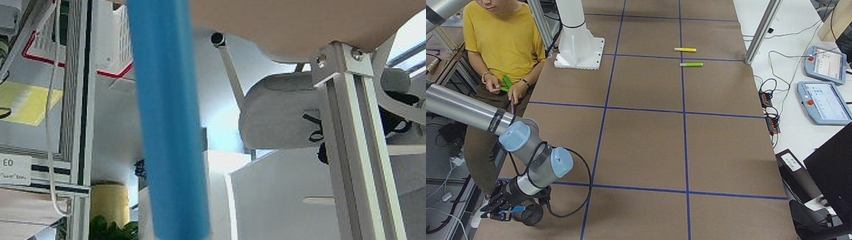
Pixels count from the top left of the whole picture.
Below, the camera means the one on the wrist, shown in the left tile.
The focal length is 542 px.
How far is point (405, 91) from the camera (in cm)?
149.1
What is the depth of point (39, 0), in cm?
156.3
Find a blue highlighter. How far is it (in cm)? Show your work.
Position in the image: (162, 108)
Edges: (138, 97), (196, 91)
Size in pixels = √((196 − 138)² + (97 − 91)²) = 58 px
Actual size ≈ 1.2 cm
Distance from the camera = focal length × actual size ÷ size in pixels = 542 × 1.2 ÷ 58 = 11.2 cm
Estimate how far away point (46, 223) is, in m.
1.124
